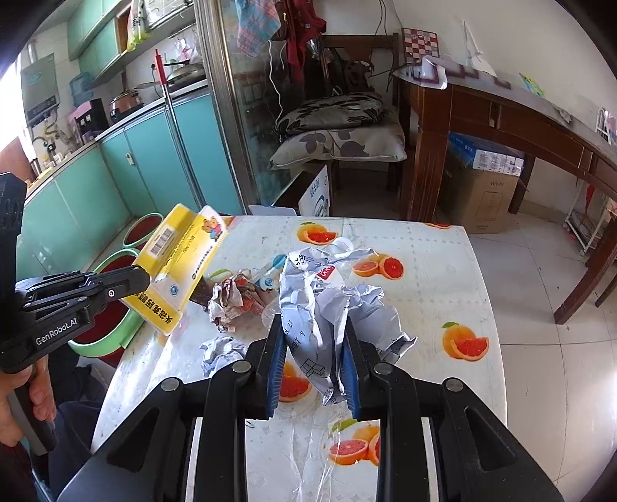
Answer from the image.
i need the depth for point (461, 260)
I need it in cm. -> 33.8 centimeters
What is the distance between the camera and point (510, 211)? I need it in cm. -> 110.0 centimeters
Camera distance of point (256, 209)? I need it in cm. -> 74.4 centimeters
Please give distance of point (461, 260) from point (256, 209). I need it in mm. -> 609 millimeters
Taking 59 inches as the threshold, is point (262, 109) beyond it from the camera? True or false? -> False
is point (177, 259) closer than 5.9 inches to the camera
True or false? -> False
